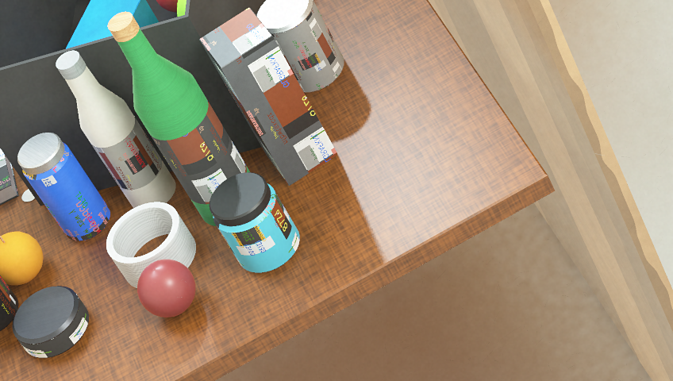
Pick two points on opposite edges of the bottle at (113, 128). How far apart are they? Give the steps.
Actual size ≈ 5.8 cm
Edges: (91, 143), (133, 116)
Size in the image = √((133 − 91)² + (143 − 116)²) = 50 px
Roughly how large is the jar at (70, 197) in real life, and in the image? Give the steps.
Actual size ≈ 14.4 cm
Edges: (30, 138), (96, 235)
Size in the image = √((96 − 30)² + (235 − 138)²) = 117 px
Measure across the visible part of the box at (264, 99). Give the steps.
Actual size ≈ 7.2 cm
Edges: (242, 112), (297, 80)
Size in the image = √((297 − 242)² + (112 − 80)²) = 64 px
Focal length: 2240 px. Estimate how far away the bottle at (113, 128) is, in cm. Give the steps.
Depth = focal length × actual size ÷ size in the image = 2240 × 5.8 ÷ 50 = 259.8 cm
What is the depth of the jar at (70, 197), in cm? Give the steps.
Depth = focal length × actual size ÷ size in the image = 2240 × 14.4 ÷ 117 = 275.7 cm
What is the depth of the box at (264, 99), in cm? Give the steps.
Depth = focal length × actual size ÷ size in the image = 2240 × 7.2 ÷ 64 = 252.0 cm
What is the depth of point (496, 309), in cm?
350.5
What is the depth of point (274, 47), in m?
2.50
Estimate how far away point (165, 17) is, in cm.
292.8
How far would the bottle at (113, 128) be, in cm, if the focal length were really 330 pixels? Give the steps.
Depth = focal length × actual size ÷ size in the image = 330 × 5.8 ÷ 50 = 38.3 cm
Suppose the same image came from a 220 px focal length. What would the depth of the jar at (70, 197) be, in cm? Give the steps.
Depth = focal length × actual size ÷ size in the image = 220 × 14.4 ÷ 117 = 27.1 cm
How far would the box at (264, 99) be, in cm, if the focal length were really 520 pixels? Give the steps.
Depth = focal length × actual size ÷ size in the image = 520 × 7.2 ÷ 64 = 58.5 cm
